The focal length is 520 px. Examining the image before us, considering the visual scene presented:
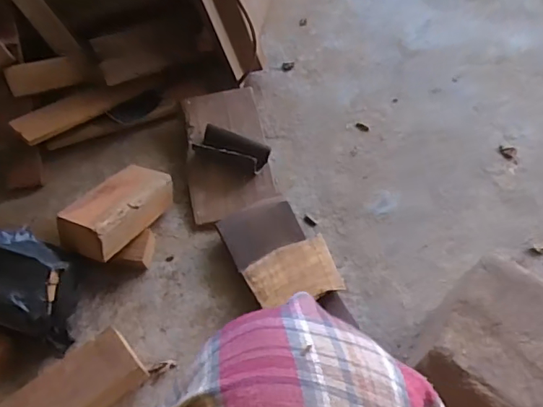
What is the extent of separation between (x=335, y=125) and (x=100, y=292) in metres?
0.42

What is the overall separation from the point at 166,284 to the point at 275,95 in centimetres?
35.8

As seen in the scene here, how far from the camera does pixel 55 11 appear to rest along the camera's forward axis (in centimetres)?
78.4

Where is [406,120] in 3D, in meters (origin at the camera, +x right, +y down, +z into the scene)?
(0.211, -0.130, 0.817)

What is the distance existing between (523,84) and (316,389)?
32.63 inches

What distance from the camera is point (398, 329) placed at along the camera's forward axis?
64.8cm

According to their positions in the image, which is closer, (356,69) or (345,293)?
(345,293)

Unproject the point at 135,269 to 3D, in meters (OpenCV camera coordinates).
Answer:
(-0.177, 0.086, 0.681)

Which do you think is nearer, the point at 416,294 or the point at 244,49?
the point at 416,294

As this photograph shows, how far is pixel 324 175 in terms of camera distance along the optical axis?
77.3 centimetres

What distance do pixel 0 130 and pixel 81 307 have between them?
0.927ft

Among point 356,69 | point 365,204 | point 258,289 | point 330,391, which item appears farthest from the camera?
point 356,69

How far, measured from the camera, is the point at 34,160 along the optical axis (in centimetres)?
75.7

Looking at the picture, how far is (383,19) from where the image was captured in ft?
3.21

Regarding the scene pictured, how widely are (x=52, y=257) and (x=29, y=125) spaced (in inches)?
8.94

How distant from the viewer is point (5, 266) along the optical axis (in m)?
0.58

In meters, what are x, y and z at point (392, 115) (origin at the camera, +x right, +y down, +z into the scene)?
(0.190, -0.139, 0.823)

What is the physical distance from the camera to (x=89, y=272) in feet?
2.23

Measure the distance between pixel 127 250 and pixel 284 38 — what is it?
0.49 m

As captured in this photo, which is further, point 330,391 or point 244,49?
point 244,49

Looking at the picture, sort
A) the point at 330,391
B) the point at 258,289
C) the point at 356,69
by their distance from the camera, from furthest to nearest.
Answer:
the point at 356,69 → the point at 258,289 → the point at 330,391

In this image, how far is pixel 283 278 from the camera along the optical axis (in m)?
0.64

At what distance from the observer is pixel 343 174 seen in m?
0.77
